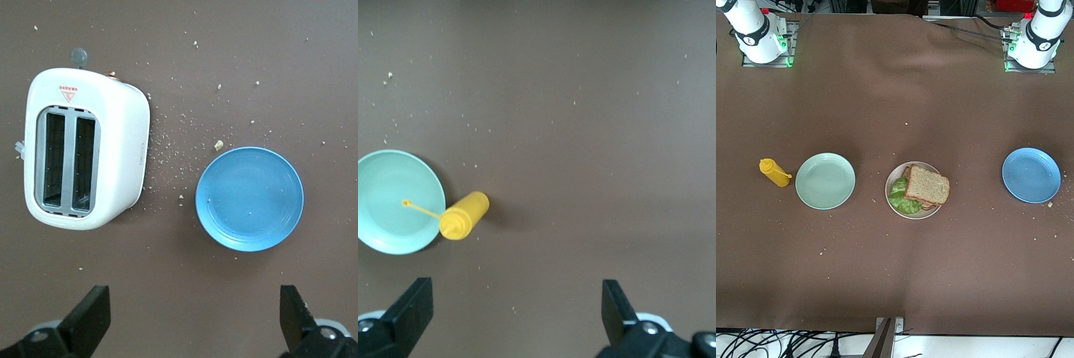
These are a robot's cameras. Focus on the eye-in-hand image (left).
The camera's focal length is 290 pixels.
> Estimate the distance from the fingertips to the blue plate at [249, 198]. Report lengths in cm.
About 39.2 centimeters.
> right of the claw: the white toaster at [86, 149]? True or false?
False.
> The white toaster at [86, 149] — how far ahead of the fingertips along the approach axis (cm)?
About 25.4 centimeters.
